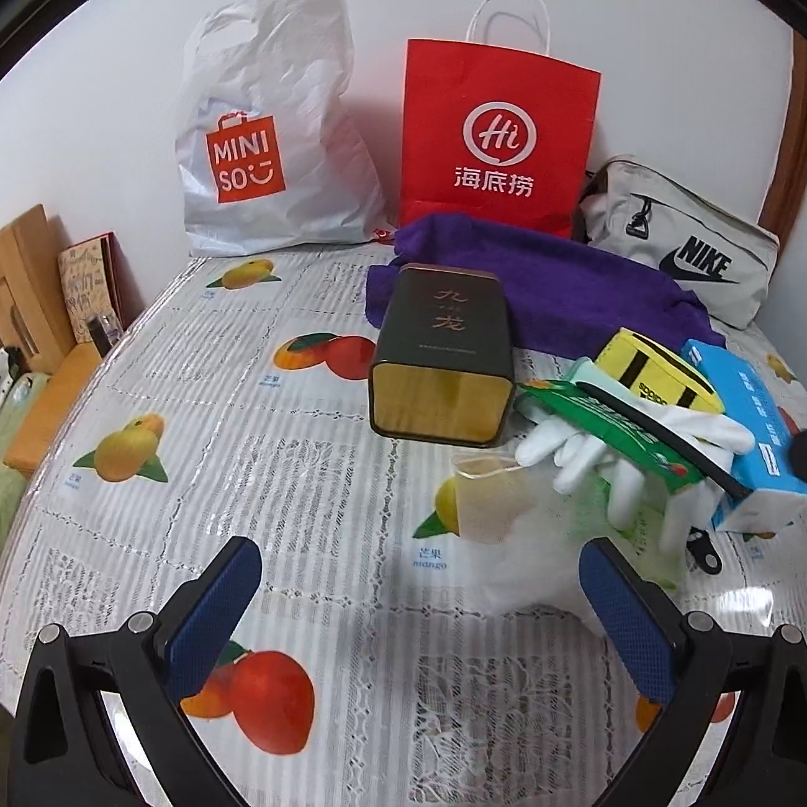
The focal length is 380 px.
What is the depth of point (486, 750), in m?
0.126
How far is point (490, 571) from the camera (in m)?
0.184
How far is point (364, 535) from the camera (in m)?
0.194
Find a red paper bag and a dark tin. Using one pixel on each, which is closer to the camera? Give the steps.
Red paper bag: at (496, 137), depth ≈ 33.7 cm
Dark tin: at (447, 354), depth ≈ 19.8 cm
Depths: 19.8 < 33.7
Closer to the camera: dark tin
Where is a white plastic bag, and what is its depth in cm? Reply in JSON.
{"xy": [265, 143], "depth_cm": 27.2}
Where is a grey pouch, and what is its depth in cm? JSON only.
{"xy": [683, 249], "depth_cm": 38.1}
